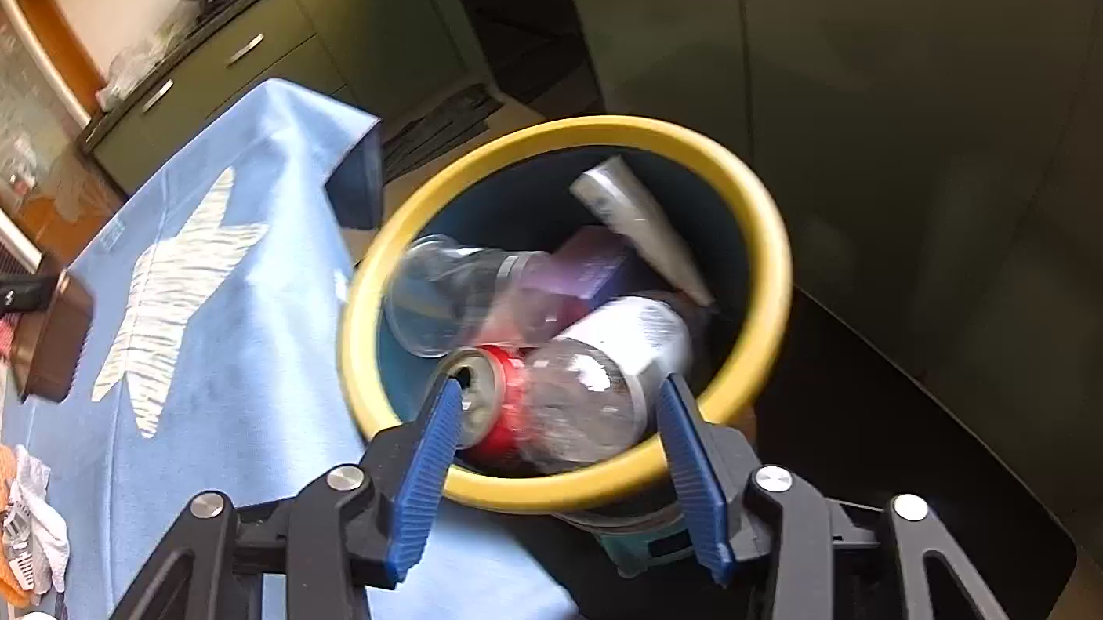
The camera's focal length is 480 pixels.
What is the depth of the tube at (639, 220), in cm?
29.4
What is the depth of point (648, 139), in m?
0.28
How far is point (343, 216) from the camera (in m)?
0.58
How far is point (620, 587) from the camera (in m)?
0.65
